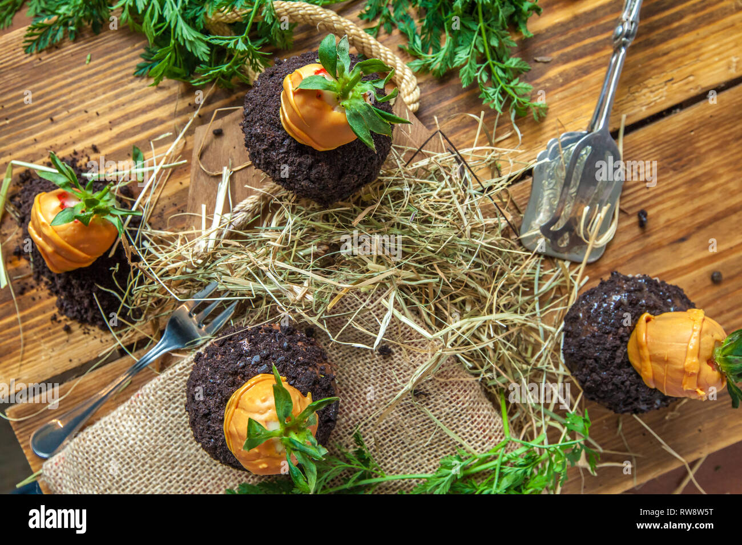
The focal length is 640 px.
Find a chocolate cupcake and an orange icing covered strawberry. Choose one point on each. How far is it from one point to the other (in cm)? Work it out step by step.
Chocolate cupcake: pixel (321, 122), depth ≈ 28.4 cm
Orange icing covered strawberry: pixel (336, 99), depth ≈ 28.2 cm
Difference across the image ≈ 1.2 cm
Depth difference = 28.4 − 28.2 = 0.2 cm
Total distance = √(difference across the image² + depth difference²) = √(1.2² + 0.2²) = 1.2 cm
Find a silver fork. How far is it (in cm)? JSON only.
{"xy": [172, 340], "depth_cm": 35.1}
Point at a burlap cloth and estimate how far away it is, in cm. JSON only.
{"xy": [361, 390], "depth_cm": 34.4}
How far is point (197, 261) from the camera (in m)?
0.346
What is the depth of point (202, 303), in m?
0.351
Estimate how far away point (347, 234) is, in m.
0.341
